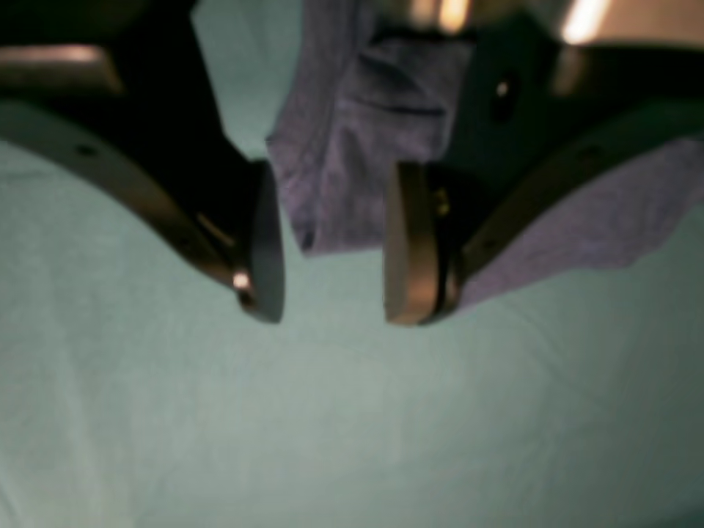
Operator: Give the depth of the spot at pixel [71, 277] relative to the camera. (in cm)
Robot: 19 cm
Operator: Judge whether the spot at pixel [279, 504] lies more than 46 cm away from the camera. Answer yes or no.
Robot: no
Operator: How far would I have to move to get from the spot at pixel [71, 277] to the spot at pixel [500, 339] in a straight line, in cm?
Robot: 26 cm
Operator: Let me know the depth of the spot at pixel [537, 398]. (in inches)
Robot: 12 in
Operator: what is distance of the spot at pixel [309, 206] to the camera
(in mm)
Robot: 208 mm
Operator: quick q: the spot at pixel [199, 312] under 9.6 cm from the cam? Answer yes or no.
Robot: no
